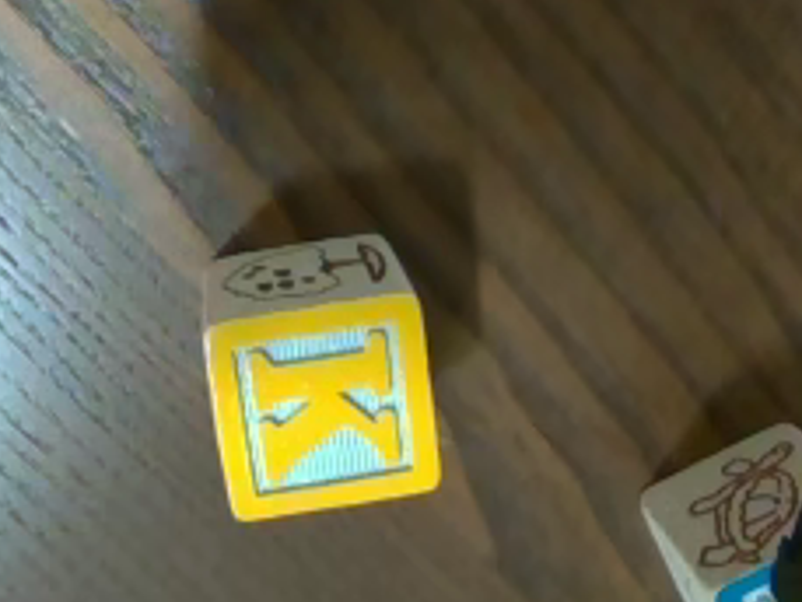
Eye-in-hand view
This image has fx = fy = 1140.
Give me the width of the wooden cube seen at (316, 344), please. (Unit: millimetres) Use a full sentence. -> To fit around the wooden cube seen at (316, 344), the fingers should spread 29 millimetres.
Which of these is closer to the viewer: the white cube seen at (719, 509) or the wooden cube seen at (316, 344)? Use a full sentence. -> For the white cube seen at (719, 509) versus the wooden cube seen at (316, 344), closer to the camera is the wooden cube.
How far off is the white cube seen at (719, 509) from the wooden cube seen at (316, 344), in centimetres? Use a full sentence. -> The real-world distance between the wooden cube seen at (316, 344) and the white cube seen at (719, 509) is approximately 7.9 centimetres.
